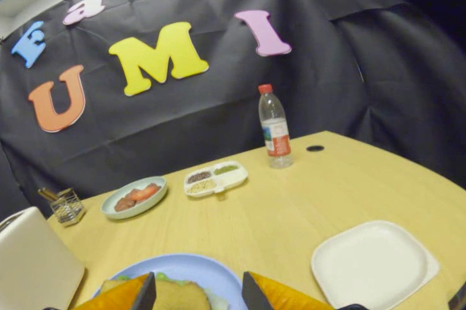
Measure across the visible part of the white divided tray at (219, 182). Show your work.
True span: about 17.4 cm
Edges: (184, 188), (245, 170)
Apparent span = sqrt((245 - 184)^2 + (188 - 170)^2) = 64 px
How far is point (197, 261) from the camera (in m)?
0.246
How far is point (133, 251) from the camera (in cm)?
35.5
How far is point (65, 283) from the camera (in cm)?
23.4
